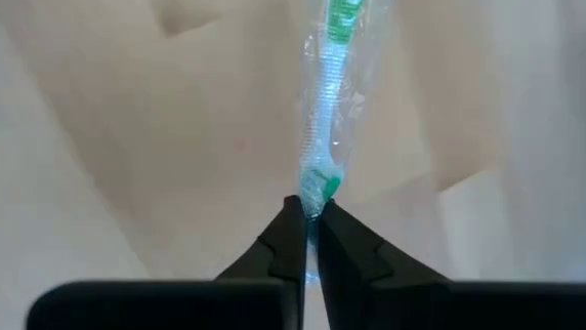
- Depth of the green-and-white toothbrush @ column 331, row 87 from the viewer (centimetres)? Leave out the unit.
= 11.5
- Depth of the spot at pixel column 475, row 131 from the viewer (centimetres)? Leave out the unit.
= 17.6
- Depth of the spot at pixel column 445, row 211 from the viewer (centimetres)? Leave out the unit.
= 18.2
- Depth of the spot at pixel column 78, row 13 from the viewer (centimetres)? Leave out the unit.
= 10.8
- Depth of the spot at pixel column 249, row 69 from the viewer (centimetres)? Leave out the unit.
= 13.1
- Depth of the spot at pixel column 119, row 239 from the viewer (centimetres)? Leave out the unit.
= 13.0
